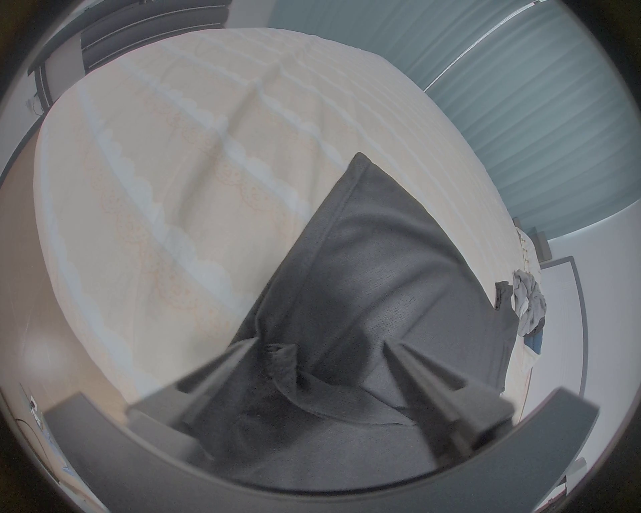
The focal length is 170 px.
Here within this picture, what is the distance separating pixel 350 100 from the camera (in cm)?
20.4

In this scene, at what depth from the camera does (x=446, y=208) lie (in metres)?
0.231

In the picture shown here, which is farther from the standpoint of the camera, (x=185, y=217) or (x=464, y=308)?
(x=464, y=308)

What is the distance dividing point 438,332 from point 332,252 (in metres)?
0.146

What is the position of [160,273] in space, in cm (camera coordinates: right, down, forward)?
(-9.0, 0.9, 7.6)

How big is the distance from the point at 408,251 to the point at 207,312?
6.59 inches

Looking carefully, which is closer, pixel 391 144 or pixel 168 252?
pixel 168 252

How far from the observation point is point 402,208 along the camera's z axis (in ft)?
0.525

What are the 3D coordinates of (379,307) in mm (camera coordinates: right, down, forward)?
(46, 39, 126)

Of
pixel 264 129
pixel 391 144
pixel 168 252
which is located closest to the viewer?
pixel 168 252

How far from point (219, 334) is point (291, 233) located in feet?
0.255

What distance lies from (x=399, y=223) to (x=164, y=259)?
0.185 meters

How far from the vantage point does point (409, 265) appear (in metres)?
0.151

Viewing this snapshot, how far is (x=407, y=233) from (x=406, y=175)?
99mm

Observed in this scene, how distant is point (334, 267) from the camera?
11.8 centimetres

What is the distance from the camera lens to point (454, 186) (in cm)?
28.4

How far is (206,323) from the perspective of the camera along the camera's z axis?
0.270ft

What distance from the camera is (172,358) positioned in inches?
2.71

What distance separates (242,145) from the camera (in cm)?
11.5

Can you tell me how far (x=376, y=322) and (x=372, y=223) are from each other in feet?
0.264

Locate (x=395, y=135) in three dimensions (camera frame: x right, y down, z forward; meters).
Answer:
(0.119, -0.190, 0.225)

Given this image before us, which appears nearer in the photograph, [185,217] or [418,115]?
[185,217]

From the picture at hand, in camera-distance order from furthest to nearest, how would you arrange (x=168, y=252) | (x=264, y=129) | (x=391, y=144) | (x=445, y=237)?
(x=391, y=144), (x=445, y=237), (x=264, y=129), (x=168, y=252)
